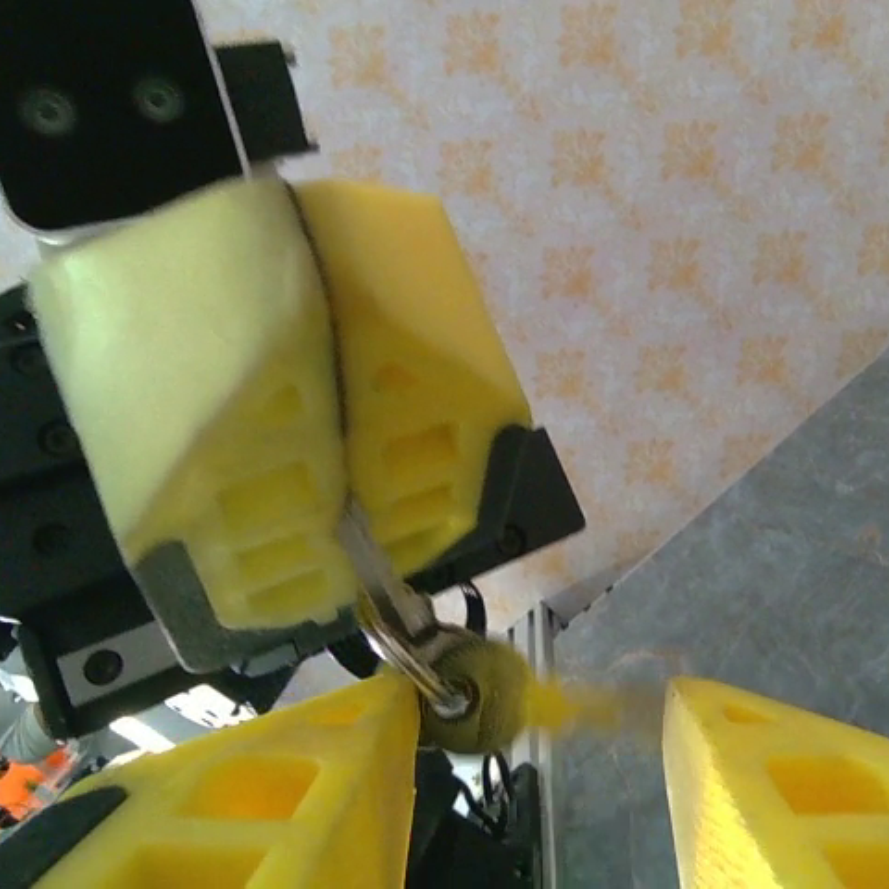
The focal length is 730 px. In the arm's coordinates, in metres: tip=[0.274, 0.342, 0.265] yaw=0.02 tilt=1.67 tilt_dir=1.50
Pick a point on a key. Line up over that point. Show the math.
Key: at (367, 580)
Where the gripper would land: (541, 710)
Error right in the picture ≈ -0.005 m
Error up in the picture ≈ 0.005 m
Picture right, in the arm's axes = (cos(yaw), sin(yaw)) = (cos(0.02), sin(0.02)) = (1.000, 0.020)
Picture up, in the arm's axes = (-sin(yaw), cos(yaw)) = (-0.020, 1.000)
Move = error right × picture right + error up × picture up = -0.005 × (1.000, 0.020) + 0.005 × (-0.020, 1.000) = (-0.005, 0.005) m
Goal = tip + move = (0.274, 0.342) + (-0.005, 0.005) = (0.269, 0.347) m
Distance to move = √((-0.005)² + 0.005²) = 0.007 m
Already lined up (within 0.02 m)? 0.007 < 0.02, so yes
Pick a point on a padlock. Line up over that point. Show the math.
Padlock: at (462, 710)
Where the gripper would land: (541, 710)
Error right in the picture ≈ -0.006 m
Error up in the picture ≈ -0.002 m
Picture right, in the arm's axes = (cos(yaw), sin(yaw)) = (cos(0.02), sin(0.02)) = (1.000, 0.020)
Picture up, in the arm's axes = (-sin(yaw), cos(yaw)) = (-0.020, 1.000)
Move = error right × picture right + error up × picture up = -0.006 × (1.000, 0.020) + (-0.002) × (-0.020, 1.000) = (-0.006, -0.002) m
Goal = tip + move = (0.274, 0.342) + (-0.006, -0.002) = (0.268, 0.340) m
Distance to move = √((-0.006)² + (-0.002)²) = 0.006 m
Already lined up (within 0.02 m)? 0.006 < 0.02, so yes
